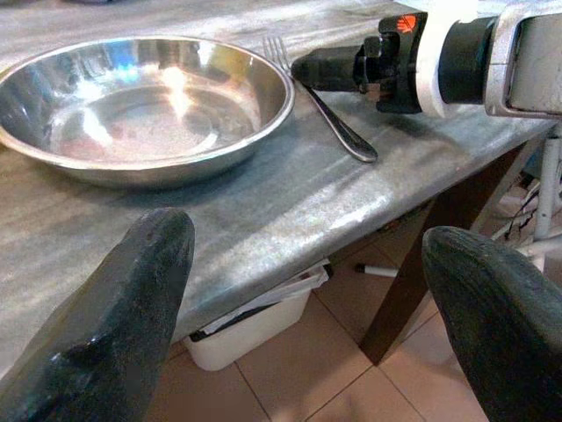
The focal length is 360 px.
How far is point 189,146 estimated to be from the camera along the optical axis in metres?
0.215

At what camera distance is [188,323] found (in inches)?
5.68

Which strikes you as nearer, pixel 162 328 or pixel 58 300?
pixel 162 328

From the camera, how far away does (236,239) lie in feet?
0.552

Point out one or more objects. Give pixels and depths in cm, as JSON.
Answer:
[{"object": "fork", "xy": [329, 119], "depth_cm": 24.6}, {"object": "bowl", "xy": [140, 105], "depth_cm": 23.5}]

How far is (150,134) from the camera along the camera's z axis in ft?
0.720

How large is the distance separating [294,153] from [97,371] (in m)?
0.179

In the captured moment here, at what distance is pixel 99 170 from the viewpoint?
0.152 m

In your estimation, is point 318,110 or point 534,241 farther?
point 534,241

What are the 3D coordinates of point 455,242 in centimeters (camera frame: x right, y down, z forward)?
(4.1, 0.8, 8.6)

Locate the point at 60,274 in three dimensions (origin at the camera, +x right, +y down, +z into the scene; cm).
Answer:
(-9.3, 2.6, 14.6)

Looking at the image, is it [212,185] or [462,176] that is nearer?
[212,185]

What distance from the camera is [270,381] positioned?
80.3 centimetres

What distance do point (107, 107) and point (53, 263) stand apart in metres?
0.118

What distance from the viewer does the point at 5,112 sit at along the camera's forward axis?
0.585 feet

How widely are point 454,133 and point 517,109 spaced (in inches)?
2.85

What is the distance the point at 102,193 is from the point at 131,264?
13.0cm

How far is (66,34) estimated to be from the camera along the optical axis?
1.069 ft
